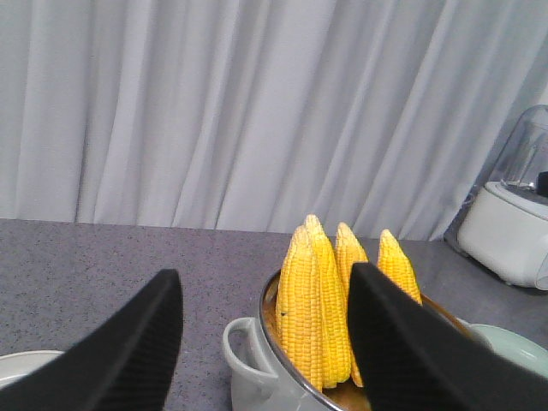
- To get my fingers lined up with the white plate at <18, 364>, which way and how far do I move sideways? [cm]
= 23.9 left
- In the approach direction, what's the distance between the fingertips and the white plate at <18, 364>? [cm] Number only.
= 23.2
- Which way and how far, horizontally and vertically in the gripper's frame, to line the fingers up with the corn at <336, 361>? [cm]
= 7.7 right / 25.1 down
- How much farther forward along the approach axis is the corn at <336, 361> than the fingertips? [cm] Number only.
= 23.6
